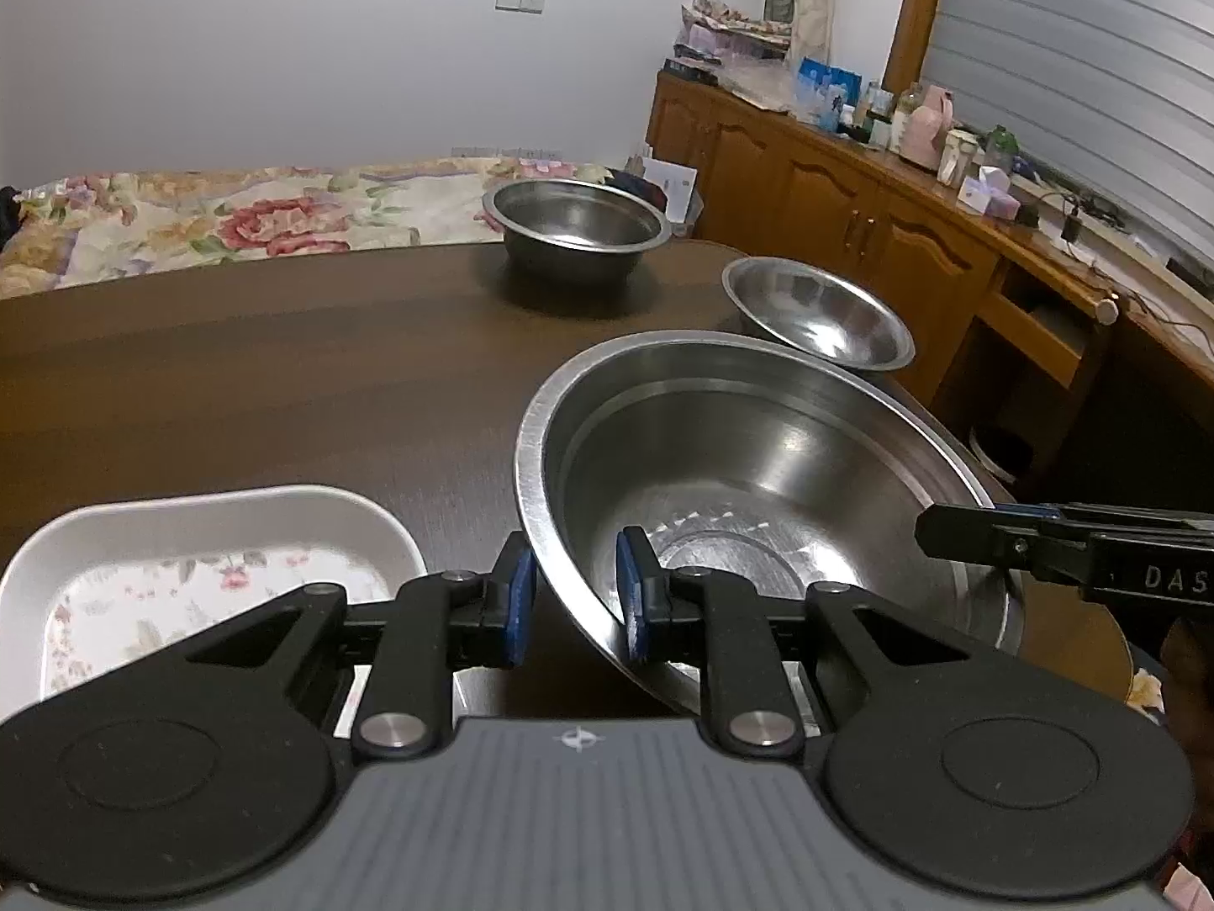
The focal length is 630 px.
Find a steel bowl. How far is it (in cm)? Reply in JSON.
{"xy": [610, 225], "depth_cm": 47.1}
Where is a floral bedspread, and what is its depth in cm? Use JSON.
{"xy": [87, 229], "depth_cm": 89.1}
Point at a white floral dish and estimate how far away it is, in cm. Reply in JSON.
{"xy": [102, 586], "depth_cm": 16.2}
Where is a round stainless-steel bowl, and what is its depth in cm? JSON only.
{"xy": [760, 461], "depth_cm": 23.7}
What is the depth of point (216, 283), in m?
0.36
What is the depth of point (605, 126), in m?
2.26
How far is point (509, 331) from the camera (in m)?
0.37
